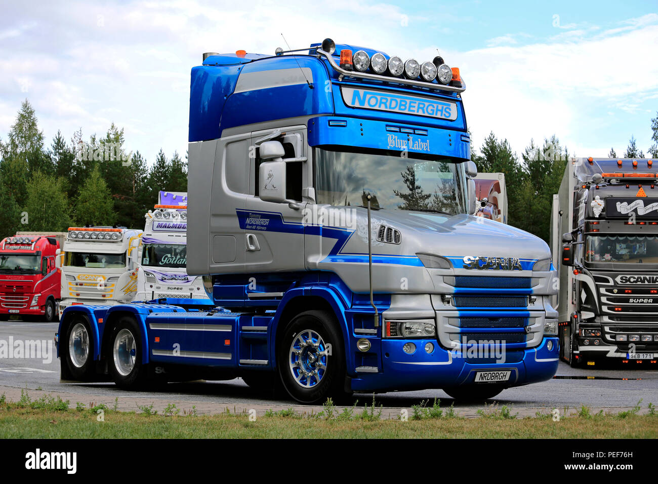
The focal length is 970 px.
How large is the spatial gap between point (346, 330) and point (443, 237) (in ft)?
5.00

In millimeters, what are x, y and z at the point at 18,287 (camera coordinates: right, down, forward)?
(-13549, 1977, 42531)

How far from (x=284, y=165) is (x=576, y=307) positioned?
36.6 ft

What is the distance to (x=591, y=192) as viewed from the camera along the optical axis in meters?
20.5

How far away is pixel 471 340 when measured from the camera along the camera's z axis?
11.2 m

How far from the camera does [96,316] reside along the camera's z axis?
50.2ft

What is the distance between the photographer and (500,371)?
11.5 meters

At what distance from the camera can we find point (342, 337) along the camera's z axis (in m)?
11.2

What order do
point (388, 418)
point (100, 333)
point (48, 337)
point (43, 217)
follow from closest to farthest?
1. point (388, 418)
2. point (100, 333)
3. point (48, 337)
4. point (43, 217)

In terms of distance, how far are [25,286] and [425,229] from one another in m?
34.4

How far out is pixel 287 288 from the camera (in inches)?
480

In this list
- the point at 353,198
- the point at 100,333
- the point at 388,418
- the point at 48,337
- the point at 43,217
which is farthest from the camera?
the point at 43,217

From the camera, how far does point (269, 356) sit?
39.9 feet

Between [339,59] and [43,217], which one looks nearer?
[339,59]

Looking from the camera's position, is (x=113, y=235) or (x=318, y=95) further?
(x=113, y=235)

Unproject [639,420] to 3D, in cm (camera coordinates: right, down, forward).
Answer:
(301, 173, 945)

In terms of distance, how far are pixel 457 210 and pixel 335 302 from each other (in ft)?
7.40

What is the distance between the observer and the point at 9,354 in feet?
76.6

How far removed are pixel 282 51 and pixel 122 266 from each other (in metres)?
22.4

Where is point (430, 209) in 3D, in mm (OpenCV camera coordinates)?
(1263, -398, 12070)

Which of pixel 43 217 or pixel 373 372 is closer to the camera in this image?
pixel 373 372

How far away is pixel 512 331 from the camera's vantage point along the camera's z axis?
38.0 ft

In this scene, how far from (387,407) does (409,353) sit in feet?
3.36
